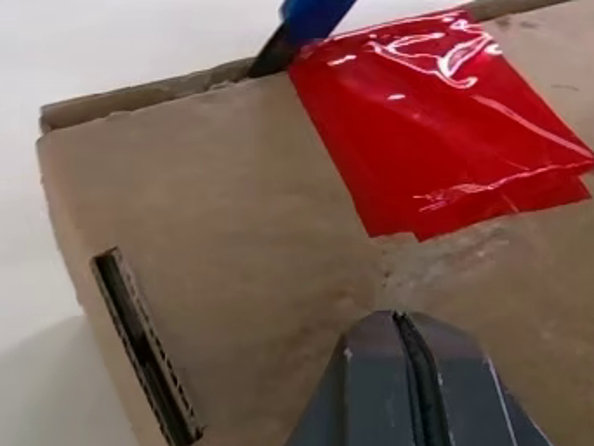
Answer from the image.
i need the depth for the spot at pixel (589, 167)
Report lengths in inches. approx. 5.0 in
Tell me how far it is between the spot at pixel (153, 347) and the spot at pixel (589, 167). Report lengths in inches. approx. 3.4 in
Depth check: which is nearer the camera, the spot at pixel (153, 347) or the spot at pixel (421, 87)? the spot at pixel (153, 347)
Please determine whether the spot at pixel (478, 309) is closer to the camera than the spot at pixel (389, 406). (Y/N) N
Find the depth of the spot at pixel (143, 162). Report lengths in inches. approx. 4.7 in
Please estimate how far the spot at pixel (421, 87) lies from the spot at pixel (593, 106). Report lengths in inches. approx. 1.4 in
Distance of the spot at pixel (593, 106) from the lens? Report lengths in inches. approx. 5.4 in
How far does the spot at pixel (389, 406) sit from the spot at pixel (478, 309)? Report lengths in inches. approx. 1.7 in
